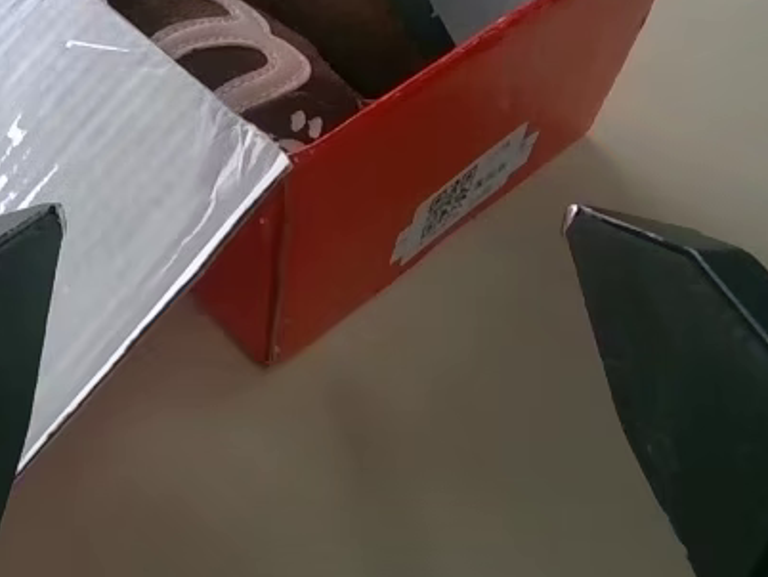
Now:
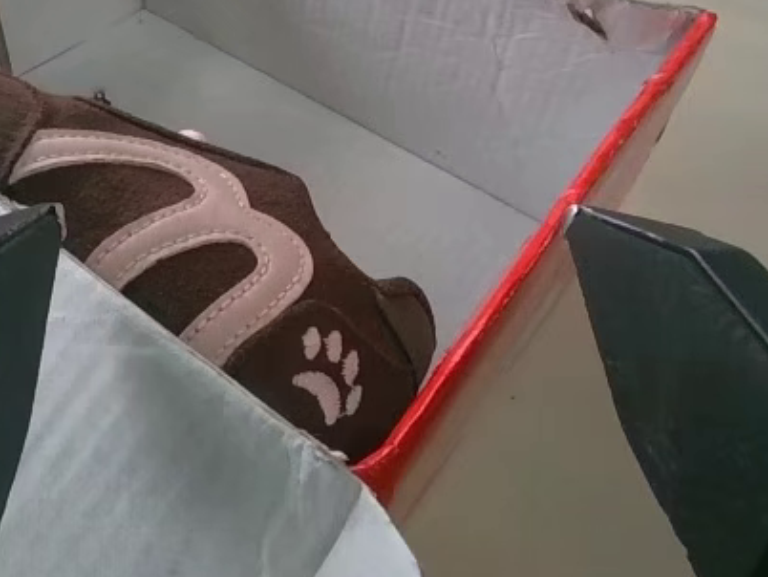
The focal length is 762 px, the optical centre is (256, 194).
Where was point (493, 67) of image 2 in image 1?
out of view
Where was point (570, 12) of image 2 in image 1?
out of view
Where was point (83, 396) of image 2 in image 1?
[116, 98]
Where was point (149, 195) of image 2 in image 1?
[196, 10]
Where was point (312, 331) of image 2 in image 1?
[300, 113]
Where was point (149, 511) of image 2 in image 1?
[147, 165]
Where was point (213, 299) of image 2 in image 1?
[226, 80]
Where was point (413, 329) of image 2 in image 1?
hidden
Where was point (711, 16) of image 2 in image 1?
out of view
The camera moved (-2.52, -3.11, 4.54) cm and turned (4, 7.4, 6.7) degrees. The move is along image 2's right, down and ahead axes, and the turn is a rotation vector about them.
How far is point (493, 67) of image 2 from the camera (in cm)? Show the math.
In image 1: out of view, so can't triangulate
Estimated depth ≈ 21.9 cm
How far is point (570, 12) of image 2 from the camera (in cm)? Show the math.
In image 1: out of view, so can't triangulate
Estimated depth ≈ 19.4 cm
